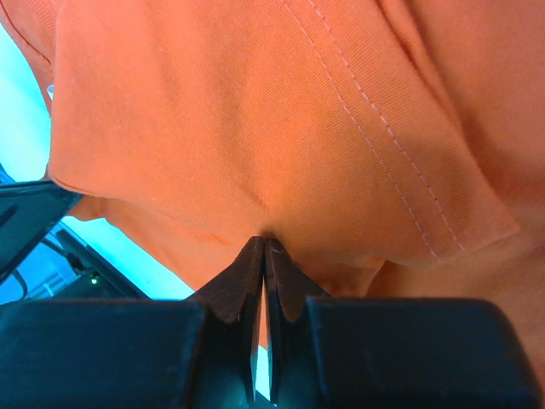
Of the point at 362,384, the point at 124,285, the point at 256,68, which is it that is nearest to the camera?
the point at 362,384

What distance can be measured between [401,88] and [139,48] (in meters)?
0.099

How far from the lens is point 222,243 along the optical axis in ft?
0.540

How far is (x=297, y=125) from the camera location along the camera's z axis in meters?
0.104

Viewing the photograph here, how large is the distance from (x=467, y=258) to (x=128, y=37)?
142 millimetres

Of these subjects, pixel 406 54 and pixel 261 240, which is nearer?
pixel 406 54

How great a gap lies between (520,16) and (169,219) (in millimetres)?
167

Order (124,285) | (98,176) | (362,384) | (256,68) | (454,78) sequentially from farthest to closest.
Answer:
1. (124,285)
2. (98,176)
3. (256,68)
4. (454,78)
5. (362,384)

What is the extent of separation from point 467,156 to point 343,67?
3.8 cm

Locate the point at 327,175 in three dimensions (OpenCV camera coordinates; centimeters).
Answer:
(1.7, -0.8, 10.3)

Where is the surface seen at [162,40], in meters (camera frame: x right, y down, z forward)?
(-0.039, -0.058, 0.119)

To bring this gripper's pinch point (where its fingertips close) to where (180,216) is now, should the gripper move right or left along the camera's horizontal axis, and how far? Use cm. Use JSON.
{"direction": "left", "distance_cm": 4.1}

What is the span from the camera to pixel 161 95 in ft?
0.433

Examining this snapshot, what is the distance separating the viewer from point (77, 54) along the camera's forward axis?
0.147 metres

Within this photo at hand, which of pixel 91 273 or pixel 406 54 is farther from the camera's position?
pixel 91 273

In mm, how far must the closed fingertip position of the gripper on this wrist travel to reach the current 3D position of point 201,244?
45

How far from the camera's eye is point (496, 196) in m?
0.080

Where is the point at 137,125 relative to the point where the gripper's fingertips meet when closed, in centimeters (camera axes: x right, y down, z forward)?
(-5.7, -5.4, 0.1)

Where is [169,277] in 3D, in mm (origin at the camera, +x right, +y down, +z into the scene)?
(-80, 58, 265)

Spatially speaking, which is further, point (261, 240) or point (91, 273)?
point (91, 273)

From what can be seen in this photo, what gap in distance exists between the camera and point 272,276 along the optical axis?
0.323 feet

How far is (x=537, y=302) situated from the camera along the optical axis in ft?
0.294

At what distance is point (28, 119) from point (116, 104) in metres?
0.195

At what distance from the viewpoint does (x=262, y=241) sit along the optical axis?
0.136m

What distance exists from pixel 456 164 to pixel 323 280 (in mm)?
69

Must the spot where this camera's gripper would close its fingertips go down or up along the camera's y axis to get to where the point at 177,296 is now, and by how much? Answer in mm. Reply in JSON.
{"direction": "down", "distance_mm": 58}

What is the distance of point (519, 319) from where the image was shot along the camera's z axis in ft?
0.310
